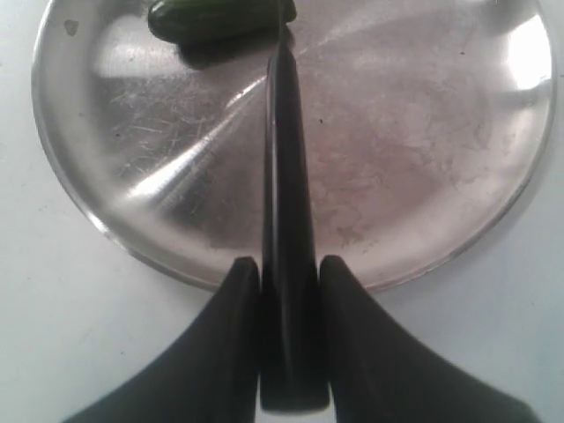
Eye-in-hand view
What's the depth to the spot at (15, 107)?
approx. 225 mm

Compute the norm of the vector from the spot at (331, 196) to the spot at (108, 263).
approx. 106 mm

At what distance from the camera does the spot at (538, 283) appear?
approx. 192 mm

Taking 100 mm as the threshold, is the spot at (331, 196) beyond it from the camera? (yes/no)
yes

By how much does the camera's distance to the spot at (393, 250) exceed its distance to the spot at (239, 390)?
approx. 128 mm

